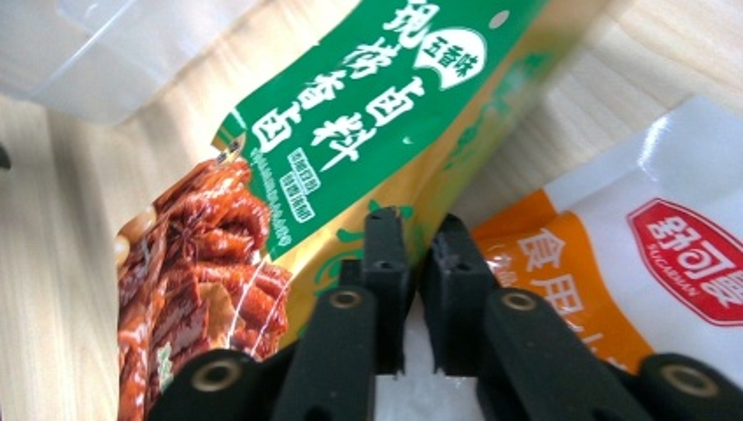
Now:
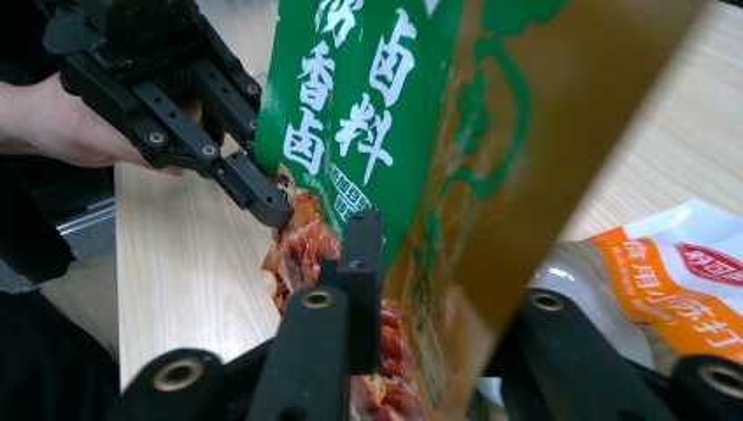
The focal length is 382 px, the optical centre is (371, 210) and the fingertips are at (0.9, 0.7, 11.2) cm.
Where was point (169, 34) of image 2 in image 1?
out of view
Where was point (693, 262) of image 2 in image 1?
[659, 245]
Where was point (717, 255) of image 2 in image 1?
[708, 227]
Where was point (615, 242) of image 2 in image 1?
[506, 244]
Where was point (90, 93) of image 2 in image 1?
out of view
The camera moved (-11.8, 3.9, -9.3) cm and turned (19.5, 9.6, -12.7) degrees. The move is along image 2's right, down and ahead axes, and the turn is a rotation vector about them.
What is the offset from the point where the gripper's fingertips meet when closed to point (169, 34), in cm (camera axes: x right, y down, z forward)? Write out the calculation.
Same point in image 1: out of view, so can't triangulate
Estimated depth ≈ 19.4 cm
Right of the camera ≈ -10.4 cm
Down from the camera ≈ -9.0 cm
From the fingertips = (right, down, depth) − fingertips = (-10.4, -9.0, 19.4) − (0.9, 0.7, 11.2) = (-11.3, -9.7, 8.2) cm
Between the fingers? no
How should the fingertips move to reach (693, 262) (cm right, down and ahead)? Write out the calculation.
Same point in image 1: (659, 245)
Lens distortion: small
Without the rotation = (659, 245) rotated by (-19.5, -9.6, 12.7) degrees = (567, 433)
Shift in y = 433 − 262 = 171 px
Pixels from centre = 433 − 210 = 223 px
Depth = (focal length × move down − pixels from centre × move ahead) ÷ shift = (382 × 3.9 − 223 × (-9.3)) ÷ 171 = (1489.8 − (-2073.9)) ÷ 171 = 3563.7 ÷ 171 = 20.8 cm
Right of the camera ≈ 17.7 cm
Down from the camera ≈ 2.8 cm
From the fingertips = (right, down, depth) − fingertips = (17.7, 2.8, 20.8) − (0.9, 0.7, 11.2) = (16.8, 2.1, 9.6) cm
Between the fingers? no
